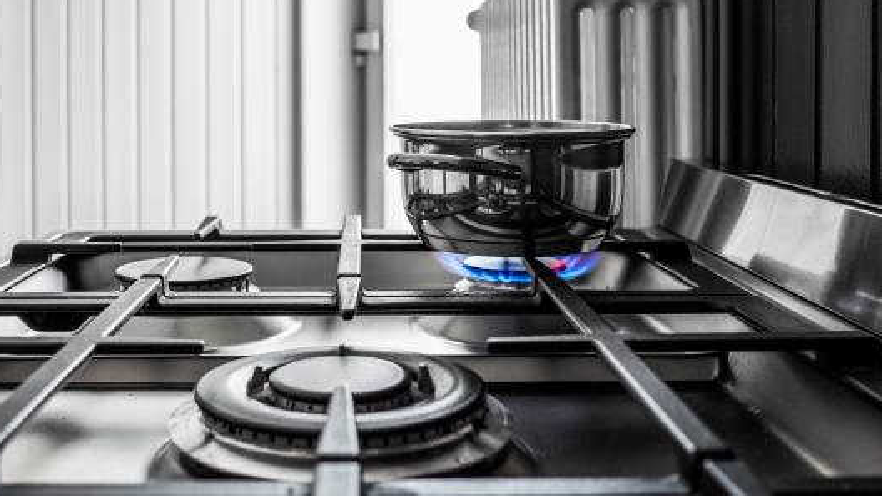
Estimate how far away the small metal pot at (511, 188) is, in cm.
61.7
